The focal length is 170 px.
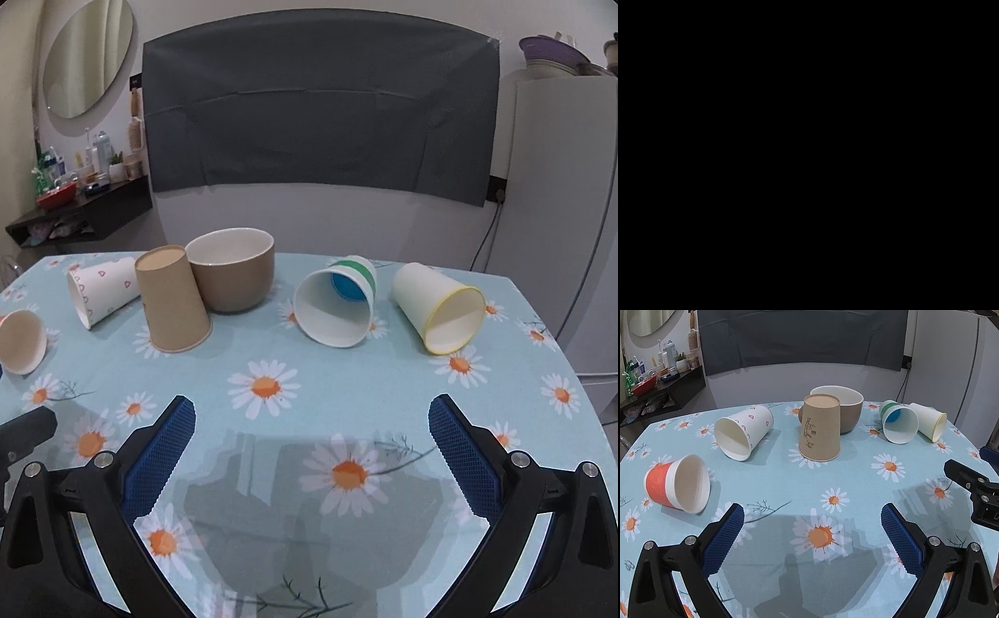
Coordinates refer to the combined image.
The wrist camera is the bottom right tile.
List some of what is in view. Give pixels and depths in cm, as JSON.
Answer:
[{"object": "brown cup", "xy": [820, 430], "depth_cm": 23.0}, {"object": "table", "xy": [785, 498], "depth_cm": 21.2}, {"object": "bowl", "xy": [845, 406], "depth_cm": 25.7}]

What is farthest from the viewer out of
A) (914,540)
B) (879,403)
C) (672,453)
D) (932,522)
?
(879,403)

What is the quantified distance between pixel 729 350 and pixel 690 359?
239mm

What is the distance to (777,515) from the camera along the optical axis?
7.64 inches

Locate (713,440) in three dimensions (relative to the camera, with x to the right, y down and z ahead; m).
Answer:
(-0.190, -0.044, 0.297)

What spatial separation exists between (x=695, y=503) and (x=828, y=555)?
175mm

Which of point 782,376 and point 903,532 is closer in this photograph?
point 903,532

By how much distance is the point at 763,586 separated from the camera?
0.436ft

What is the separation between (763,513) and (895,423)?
317 mm

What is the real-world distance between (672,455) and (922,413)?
53.9 centimetres

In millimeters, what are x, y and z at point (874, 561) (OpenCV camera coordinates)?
(68, 105, 152)

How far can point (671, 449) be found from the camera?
0.908ft

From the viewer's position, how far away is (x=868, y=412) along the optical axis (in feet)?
1.283

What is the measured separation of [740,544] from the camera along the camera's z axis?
16.3 centimetres

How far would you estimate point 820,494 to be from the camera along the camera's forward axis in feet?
0.713

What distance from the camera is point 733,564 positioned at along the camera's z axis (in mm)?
146

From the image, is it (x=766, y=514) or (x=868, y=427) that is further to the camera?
(x=868, y=427)

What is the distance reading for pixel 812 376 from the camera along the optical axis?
0.849 m
